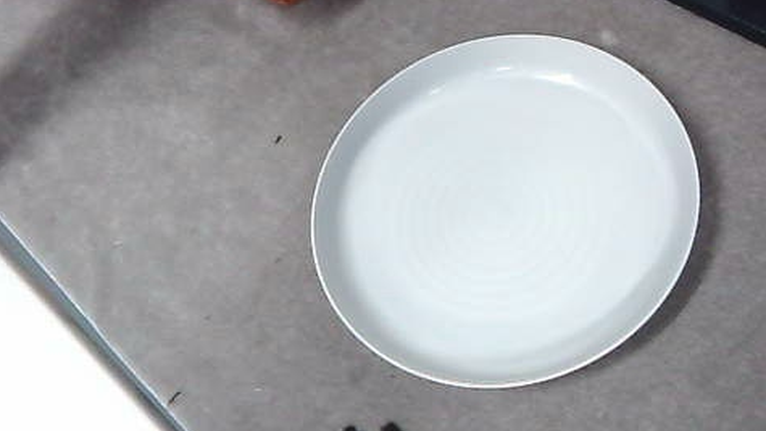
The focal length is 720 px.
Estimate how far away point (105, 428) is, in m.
0.398
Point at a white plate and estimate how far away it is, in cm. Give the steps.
Location: (507, 202)
Opposite edges: (313, 211), (697, 211)
Size in pixels = 697 - 313 = 384 px
True size ≈ 18.4 cm
Depth = focal length × true size / size in pixels = 720 × 18.4 / 384 = 34.5 cm
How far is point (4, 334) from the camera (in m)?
0.442
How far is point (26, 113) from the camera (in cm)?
50.2
